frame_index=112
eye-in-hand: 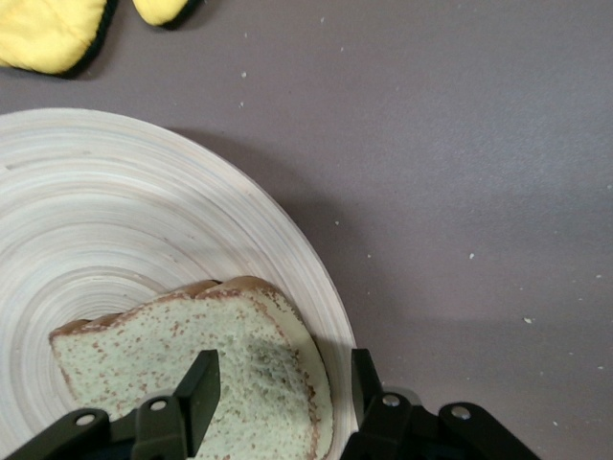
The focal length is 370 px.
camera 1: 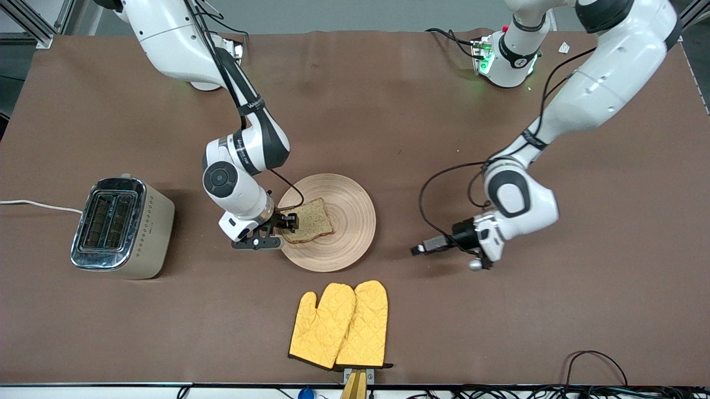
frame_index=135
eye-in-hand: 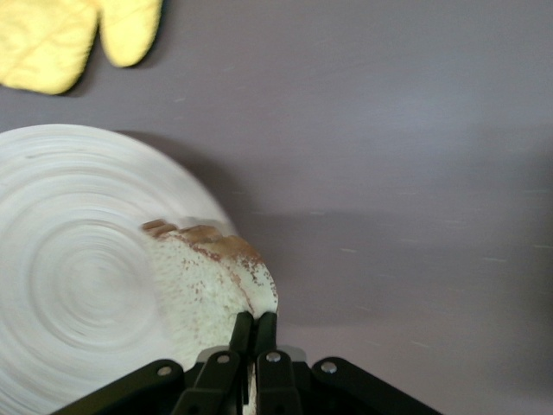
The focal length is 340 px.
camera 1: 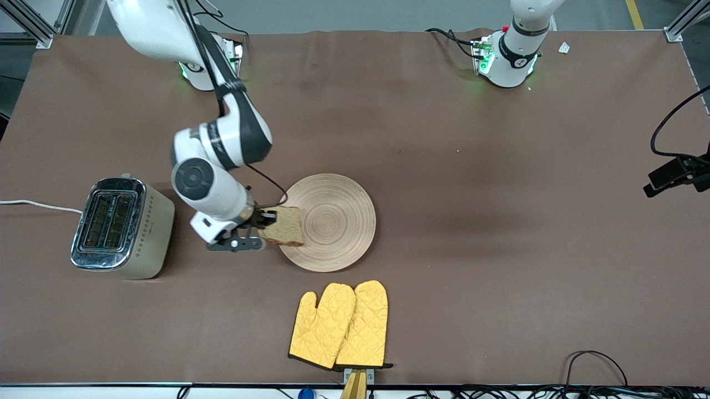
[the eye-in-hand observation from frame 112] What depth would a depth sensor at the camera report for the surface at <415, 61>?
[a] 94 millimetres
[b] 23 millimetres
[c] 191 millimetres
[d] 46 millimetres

c

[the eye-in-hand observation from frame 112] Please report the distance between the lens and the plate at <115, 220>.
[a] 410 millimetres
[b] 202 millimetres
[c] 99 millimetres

b

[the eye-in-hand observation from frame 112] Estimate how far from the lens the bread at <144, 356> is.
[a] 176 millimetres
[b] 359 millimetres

a

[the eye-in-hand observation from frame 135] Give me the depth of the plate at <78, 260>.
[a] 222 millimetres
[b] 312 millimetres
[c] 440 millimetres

b

